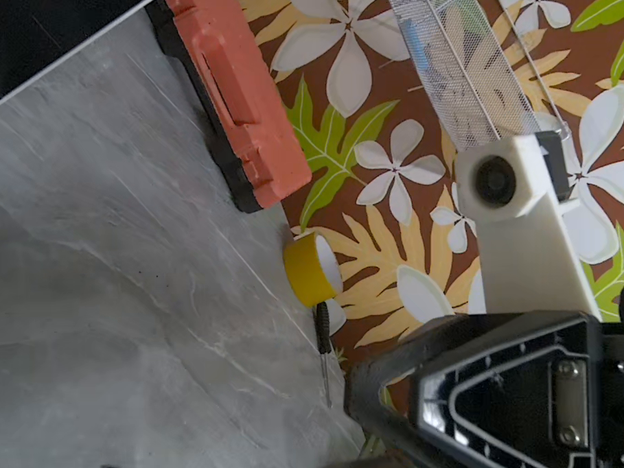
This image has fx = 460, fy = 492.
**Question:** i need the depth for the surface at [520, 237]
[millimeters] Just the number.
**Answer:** 197

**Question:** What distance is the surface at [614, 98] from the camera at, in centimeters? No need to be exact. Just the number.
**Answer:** 62

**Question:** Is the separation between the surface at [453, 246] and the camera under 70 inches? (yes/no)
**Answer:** yes

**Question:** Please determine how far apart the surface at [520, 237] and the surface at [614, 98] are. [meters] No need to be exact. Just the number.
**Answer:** 0.57

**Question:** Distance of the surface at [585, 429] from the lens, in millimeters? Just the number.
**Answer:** 149

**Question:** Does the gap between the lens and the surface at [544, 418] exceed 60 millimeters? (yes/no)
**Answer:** yes

